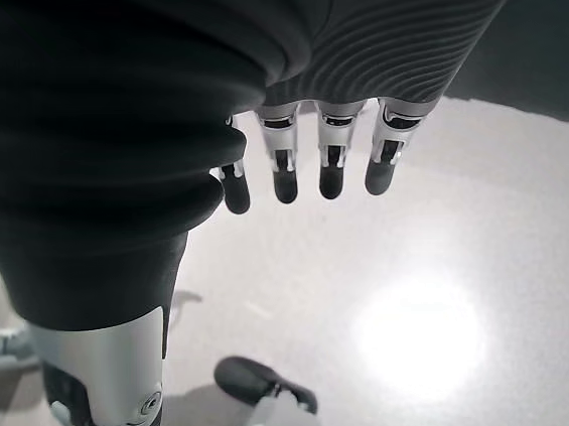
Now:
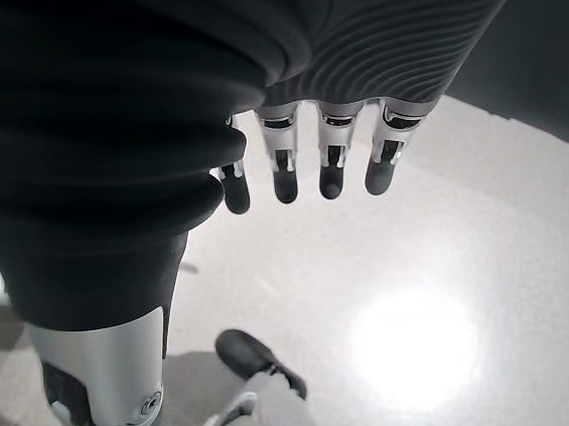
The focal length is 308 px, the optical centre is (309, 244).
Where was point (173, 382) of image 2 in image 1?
[181, 418]
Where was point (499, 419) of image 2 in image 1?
[512, 396]
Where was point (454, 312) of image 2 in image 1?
[450, 297]
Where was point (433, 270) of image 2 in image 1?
[422, 258]
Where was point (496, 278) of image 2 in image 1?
[485, 255]
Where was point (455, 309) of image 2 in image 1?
[450, 293]
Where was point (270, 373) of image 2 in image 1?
[275, 393]
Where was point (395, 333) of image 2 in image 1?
[395, 328]
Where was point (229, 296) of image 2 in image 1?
[222, 319]
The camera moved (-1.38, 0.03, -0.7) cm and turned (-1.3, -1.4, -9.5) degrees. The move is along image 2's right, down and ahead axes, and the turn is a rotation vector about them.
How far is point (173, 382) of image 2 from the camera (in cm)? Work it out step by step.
Match in image 1: (181, 418)
Lens distortion: small
With the camera's turn undone = (181, 418) rotated by (1.3, 1.4, 9.5) degrees = (165, 385)
Parallax in x = 165 - 173 = -8 px, too small to triangulate
Estimated depth ≈ 54.7 cm
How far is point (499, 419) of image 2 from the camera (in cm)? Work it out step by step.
Match in image 1: (512, 396)
Lens distortion: small
With the camera's turn undone = (512, 396) rotated by (1.3, 1.4, 9.5) degrees = (493, 422)
Parallax in x = 493 - 499 = -6 px, too small to triangulate
Estimated depth ≈ 52.1 cm
